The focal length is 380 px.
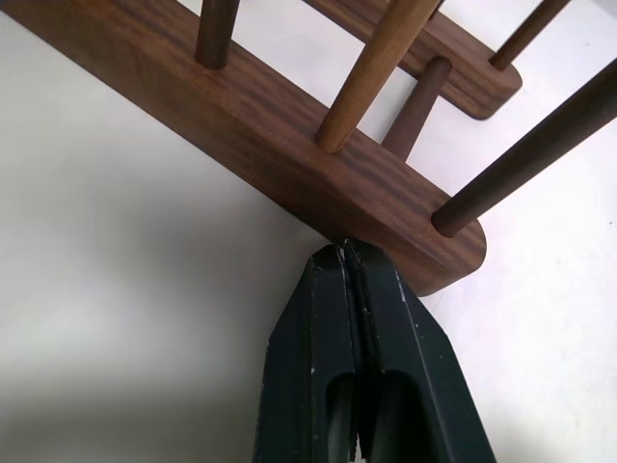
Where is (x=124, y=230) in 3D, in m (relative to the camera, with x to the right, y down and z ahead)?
(-0.042, 0.000, 0.089)

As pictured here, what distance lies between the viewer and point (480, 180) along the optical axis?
0.083 m

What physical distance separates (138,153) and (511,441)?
0.120 metres

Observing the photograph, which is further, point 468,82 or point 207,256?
point 468,82

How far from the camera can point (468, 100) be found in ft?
0.571

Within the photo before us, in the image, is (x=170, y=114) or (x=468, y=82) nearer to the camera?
(x=170, y=114)

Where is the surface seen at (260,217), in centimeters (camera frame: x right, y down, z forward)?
(-1.1, -0.4, 10.2)

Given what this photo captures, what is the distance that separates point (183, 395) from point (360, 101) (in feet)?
0.234

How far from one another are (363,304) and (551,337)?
86mm

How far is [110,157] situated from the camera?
0.095 meters

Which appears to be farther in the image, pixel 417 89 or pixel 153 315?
pixel 417 89

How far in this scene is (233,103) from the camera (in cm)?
9.2

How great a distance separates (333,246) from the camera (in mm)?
90

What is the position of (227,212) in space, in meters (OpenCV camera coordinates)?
(-0.020, -0.005, 0.099)

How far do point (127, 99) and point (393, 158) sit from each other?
7.5 cm

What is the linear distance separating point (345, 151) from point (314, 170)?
0.010m

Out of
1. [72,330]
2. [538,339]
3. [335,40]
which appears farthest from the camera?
[335,40]

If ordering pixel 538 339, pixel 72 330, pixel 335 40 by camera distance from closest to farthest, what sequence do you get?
1. pixel 72 330
2. pixel 538 339
3. pixel 335 40

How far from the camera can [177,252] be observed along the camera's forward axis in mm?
91

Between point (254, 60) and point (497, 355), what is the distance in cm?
10.6

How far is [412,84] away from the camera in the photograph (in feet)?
0.563

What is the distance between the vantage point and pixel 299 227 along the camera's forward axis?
0.344ft

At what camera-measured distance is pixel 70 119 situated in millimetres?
97
